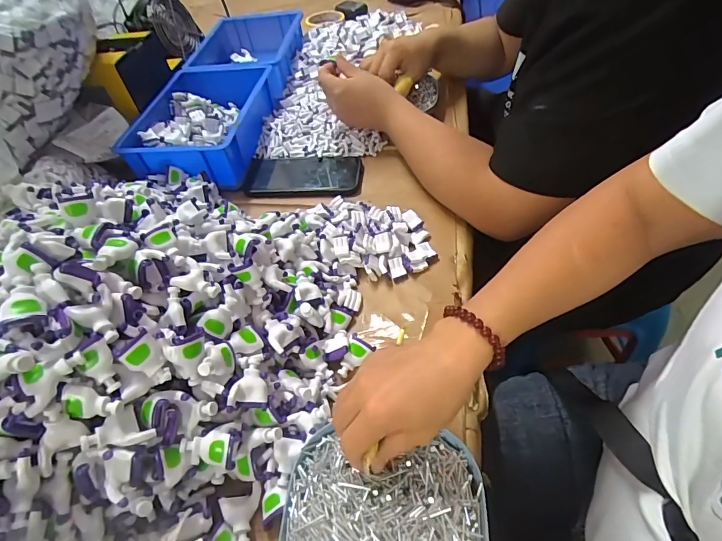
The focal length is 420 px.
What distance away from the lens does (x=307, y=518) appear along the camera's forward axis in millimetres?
295

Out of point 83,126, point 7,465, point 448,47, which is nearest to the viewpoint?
point 7,465

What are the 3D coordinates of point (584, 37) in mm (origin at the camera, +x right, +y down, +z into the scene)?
(199, -208, 376)

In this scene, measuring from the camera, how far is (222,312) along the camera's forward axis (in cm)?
36.8

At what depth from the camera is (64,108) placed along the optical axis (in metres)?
0.61

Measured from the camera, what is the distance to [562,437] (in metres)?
0.40

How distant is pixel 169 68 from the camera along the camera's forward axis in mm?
794

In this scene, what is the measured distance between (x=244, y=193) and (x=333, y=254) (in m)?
0.21

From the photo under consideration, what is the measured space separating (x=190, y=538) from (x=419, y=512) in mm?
174

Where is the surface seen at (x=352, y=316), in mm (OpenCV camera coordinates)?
(-9, 49, 450)

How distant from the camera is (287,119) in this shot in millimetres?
716

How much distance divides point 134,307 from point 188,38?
843 millimetres

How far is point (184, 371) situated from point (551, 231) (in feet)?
1.02

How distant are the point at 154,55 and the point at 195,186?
0.35 m

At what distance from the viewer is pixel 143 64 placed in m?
0.72

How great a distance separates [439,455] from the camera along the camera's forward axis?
326 mm

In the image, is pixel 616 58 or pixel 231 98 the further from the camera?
pixel 231 98

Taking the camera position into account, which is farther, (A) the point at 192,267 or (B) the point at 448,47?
(B) the point at 448,47

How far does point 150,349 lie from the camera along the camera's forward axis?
314 millimetres

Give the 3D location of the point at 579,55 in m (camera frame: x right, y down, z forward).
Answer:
(0.199, -0.196, 0.384)

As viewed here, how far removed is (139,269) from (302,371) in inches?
6.72

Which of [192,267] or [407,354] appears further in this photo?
[192,267]

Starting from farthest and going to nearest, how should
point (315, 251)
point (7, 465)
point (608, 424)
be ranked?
point (315, 251), point (608, 424), point (7, 465)
